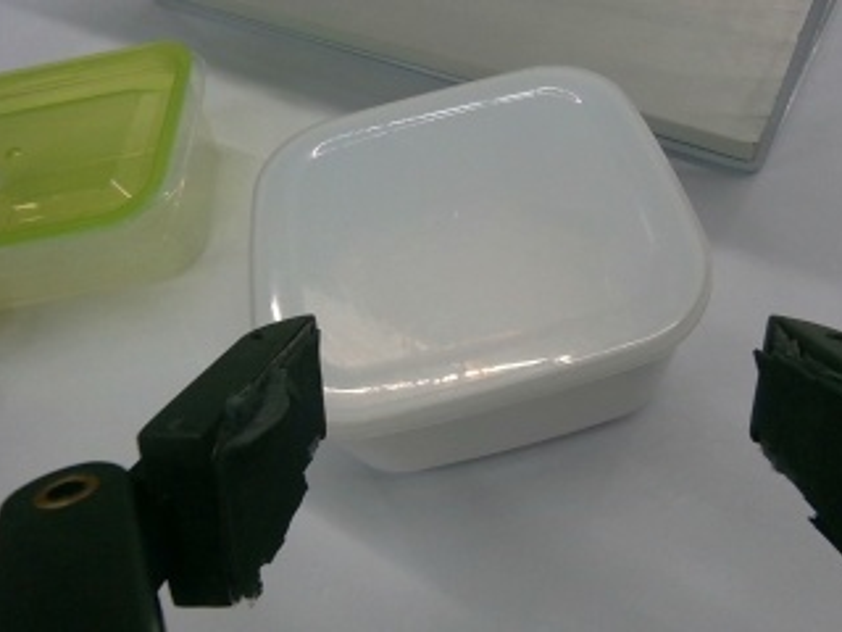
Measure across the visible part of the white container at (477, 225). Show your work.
Real size: about 12.3 cm
Edges: (430, 92), (523, 446)
Size in pixels = sqrt((523 - 430)^2 + (446 - 92)^2) = 366 px
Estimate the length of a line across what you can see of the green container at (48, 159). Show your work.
Real size: about 10.7 cm
Edges: (42, 66), (86, 294)
Size in pixels = sqrt((86 - 42)^2 + (294 - 66)^2) = 232 px
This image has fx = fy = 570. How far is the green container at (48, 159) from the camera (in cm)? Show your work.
Depth = focal length * real size / size in pixels = 570 * 10.7 / 232 = 26.3 cm
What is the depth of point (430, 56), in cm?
29.1
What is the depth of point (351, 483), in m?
0.199
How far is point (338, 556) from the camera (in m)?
0.187
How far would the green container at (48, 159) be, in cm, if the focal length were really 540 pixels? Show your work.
Depth = focal length * real size / size in pixels = 540 * 10.7 / 232 = 24.9 cm
